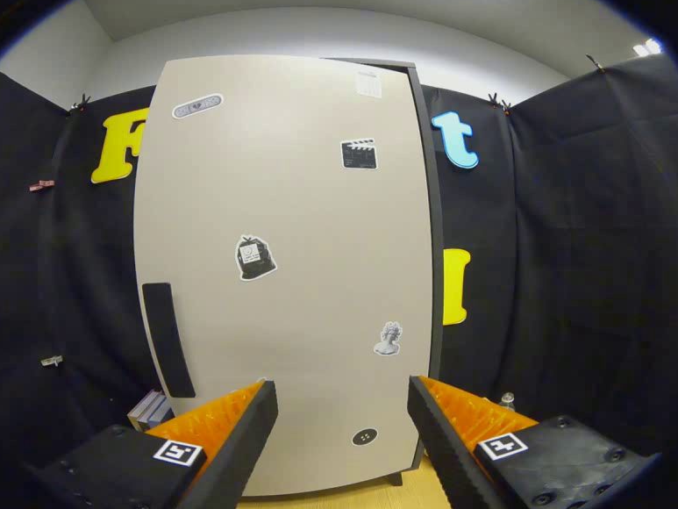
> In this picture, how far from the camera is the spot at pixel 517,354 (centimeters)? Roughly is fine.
roughly 103 cm
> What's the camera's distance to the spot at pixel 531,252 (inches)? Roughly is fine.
roughly 40 in
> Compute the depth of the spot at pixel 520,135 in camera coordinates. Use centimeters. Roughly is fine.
roughly 102 cm
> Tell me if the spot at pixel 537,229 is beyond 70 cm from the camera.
yes
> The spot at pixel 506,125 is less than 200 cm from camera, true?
yes
